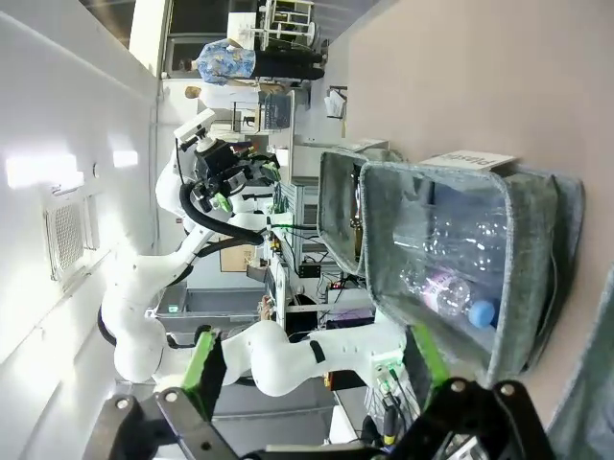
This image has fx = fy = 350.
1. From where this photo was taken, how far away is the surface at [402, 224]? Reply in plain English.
Somewhere near 50.0 cm.
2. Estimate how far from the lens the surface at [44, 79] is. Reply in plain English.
Roughly 188.0 cm from the viewpoint.
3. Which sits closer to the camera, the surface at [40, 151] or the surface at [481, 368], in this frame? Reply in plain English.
That would be the surface at [481, 368].
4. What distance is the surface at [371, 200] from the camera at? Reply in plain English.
51.0 cm from the camera.
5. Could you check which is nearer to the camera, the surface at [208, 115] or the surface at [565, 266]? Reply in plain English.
Closer: the surface at [565, 266]
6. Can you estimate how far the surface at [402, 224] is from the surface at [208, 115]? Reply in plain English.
About 36.4 cm, straight-line.
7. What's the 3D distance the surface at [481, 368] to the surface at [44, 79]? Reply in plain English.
Straight line: 300.5 cm.
